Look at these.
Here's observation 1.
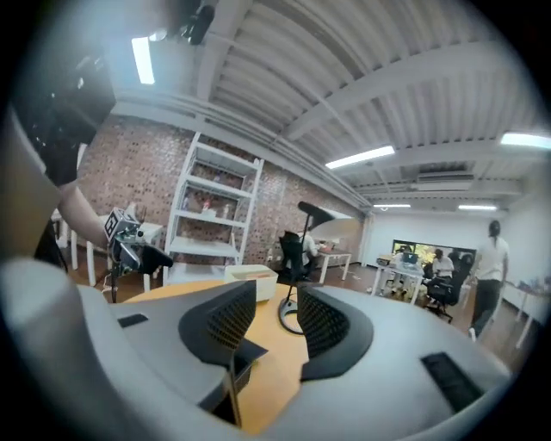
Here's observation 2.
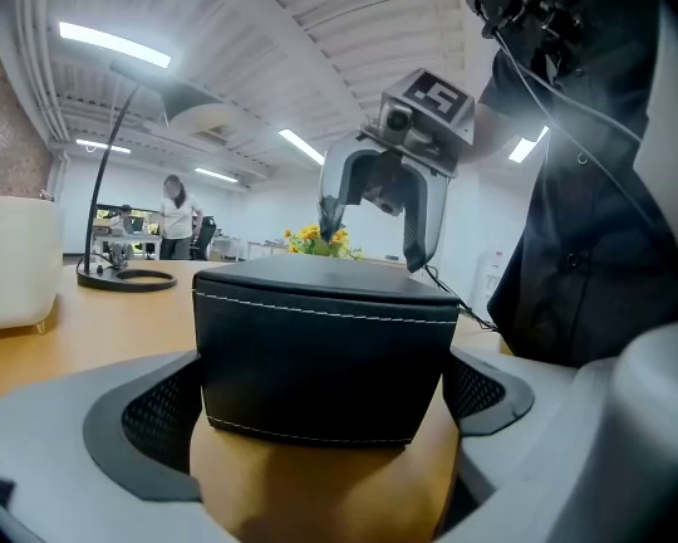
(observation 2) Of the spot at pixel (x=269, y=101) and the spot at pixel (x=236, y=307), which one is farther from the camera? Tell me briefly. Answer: It would be the spot at pixel (x=269, y=101).
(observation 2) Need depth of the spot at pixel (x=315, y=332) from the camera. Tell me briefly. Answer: Roughly 8 cm.
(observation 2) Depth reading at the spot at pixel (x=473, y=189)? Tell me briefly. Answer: Looks like 258 cm.
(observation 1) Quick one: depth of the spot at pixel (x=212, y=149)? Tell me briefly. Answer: 146 cm from the camera.
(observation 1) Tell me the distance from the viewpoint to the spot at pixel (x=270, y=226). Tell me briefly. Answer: 266 cm, roughly.
